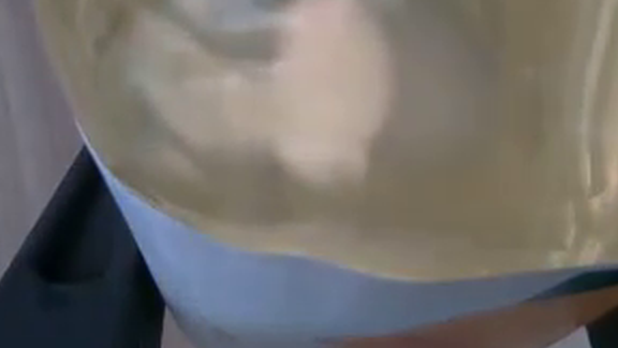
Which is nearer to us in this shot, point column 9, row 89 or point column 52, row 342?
point column 52, row 342
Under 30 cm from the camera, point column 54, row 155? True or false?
false
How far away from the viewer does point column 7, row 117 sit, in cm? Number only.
42.2
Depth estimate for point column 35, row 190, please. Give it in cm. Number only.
43.5
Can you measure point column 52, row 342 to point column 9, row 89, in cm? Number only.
39.1
